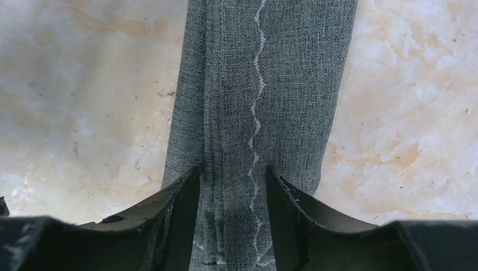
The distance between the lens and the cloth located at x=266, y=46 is 0.13 m.
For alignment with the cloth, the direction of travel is right.
